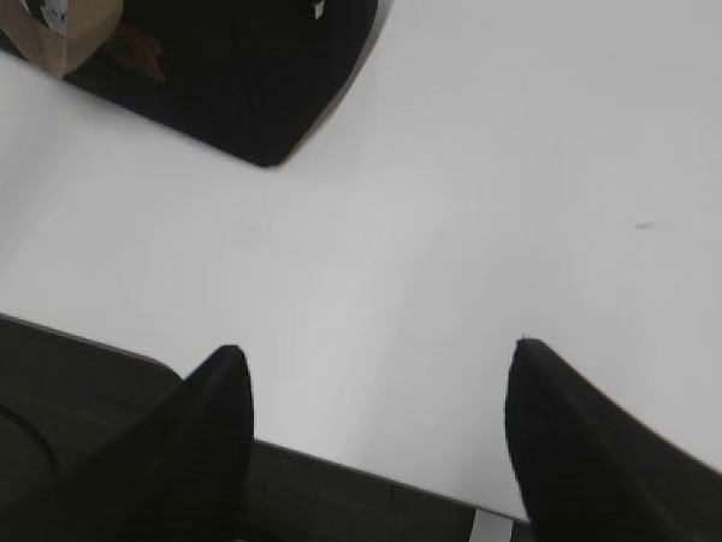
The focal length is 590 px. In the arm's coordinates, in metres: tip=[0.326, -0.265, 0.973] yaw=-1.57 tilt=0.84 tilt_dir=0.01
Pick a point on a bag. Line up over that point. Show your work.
Bag: pixel (67, 45)
Spot straight below the gripper: (379, 477)
Offset right in the picture: about -0.158 m
Offset up in the picture: about 0.204 m
Picture right, in the arm's axes = (cos(yaw), sin(yaw)) = (cos(-1.57), sin(-1.57)) = (0.001, -1.000)
Picture up, in the arm's axes = (-sin(yaw), cos(yaw)) = (1.000, 0.001)
Move = offset right * picture right + offset up * picture up = -0.158 * (0.001, -1.000) + 0.204 * (1.000, 0.001) = (0.204, 0.158) m
Target = tip + move = (0.326, -0.265) + (0.204, 0.158) = (0.530, -0.107) m
Length of the move = sqrt(0.204^2 + 0.158^2) = 0.258 m
Lined up before moving (within 0.02 m)? 0.258 >= 0.02, so no
